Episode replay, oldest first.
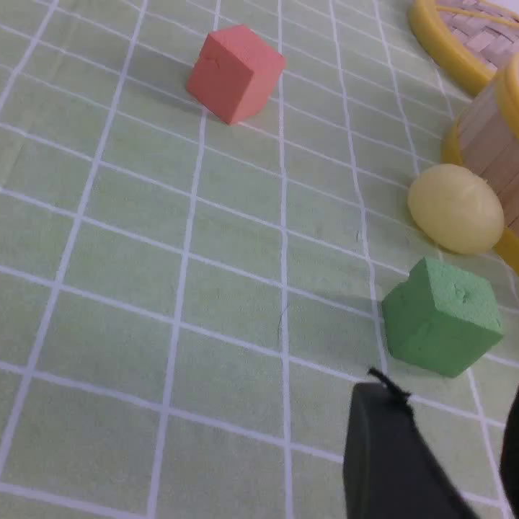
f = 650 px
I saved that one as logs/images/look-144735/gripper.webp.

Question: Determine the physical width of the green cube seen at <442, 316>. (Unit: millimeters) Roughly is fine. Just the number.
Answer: 52

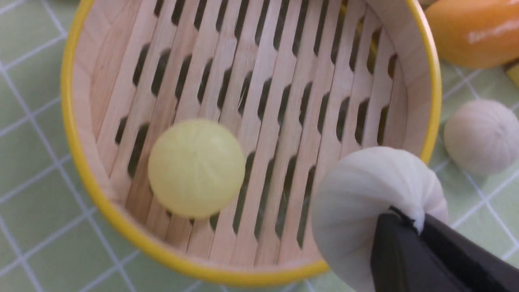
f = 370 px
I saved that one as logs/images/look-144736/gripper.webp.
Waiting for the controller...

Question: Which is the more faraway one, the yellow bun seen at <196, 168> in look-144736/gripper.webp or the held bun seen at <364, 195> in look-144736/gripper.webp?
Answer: yellow bun

